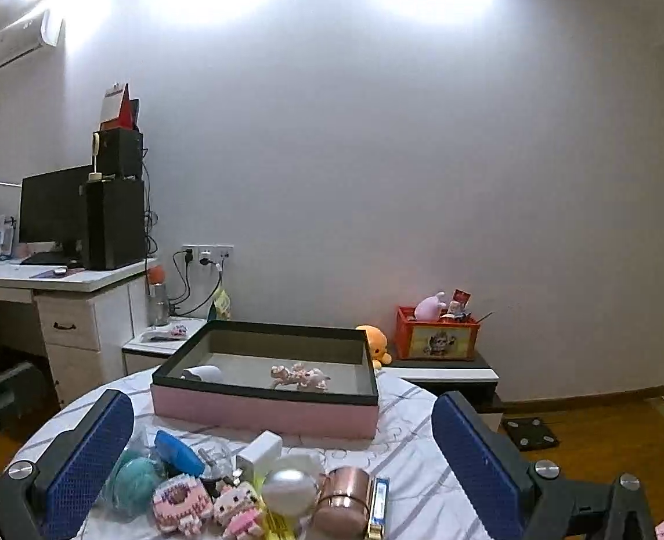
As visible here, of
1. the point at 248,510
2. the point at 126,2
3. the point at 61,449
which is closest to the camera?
the point at 61,449

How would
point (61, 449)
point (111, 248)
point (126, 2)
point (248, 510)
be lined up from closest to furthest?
point (61, 449), point (248, 510), point (111, 248), point (126, 2)

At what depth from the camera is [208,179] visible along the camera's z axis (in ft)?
4.834

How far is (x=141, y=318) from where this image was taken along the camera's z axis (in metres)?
1.354

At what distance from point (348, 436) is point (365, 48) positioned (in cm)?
155.3

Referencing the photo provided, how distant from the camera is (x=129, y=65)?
1.375 m

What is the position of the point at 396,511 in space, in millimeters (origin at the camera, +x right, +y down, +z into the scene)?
(67, 216, 270)

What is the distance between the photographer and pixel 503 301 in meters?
1.558

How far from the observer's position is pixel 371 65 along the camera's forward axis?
1395mm

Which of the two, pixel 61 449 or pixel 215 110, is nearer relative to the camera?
pixel 61 449

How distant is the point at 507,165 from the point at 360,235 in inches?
30.61

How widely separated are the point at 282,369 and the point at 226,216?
1.173 metres

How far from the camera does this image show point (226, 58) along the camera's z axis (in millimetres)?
1385

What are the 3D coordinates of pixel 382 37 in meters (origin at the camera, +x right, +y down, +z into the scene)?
(0.267, -1.051, 1.372)

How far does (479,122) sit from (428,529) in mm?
1597

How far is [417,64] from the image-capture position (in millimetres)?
1394

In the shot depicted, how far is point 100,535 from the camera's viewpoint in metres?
0.185

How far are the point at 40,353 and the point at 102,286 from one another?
4.172ft

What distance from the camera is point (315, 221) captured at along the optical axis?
1.503 meters

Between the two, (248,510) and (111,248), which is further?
(111,248)

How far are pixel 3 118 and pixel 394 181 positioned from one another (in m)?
2.386

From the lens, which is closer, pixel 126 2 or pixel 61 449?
pixel 61 449

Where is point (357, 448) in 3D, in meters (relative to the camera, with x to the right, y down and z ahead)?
(0.034, 0.199, 0.369)
